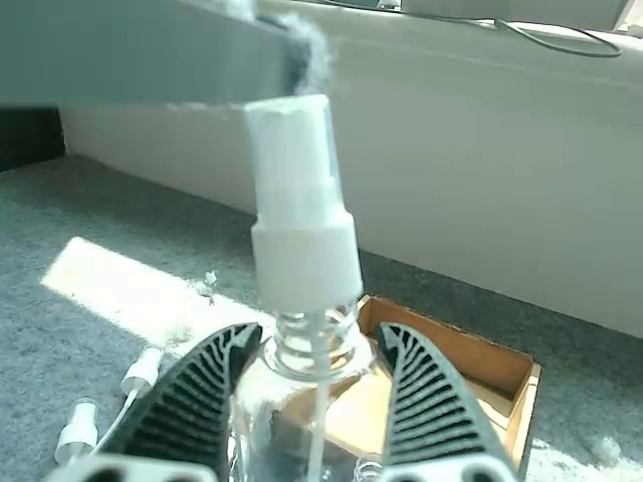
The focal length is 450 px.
Length of the straight line joining the point at (610, 107) and the point at (152, 199), in inches? Reply in plain English.

They're about 21.8 inches apart.

Which one's nearer, the point at (152, 199) or the point at (70, 19)? Reply in plain English.

The point at (70, 19), it seems.

Please identify which of the point at (618, 420) and the point at (83, 155) is nearest the camera. Reply in plain English.

the point at (618, 420)

Can you tell how far the point at (610, 107) is from the camera, in inches? Reply in plain English.

Somewhere near 15.6 inches.

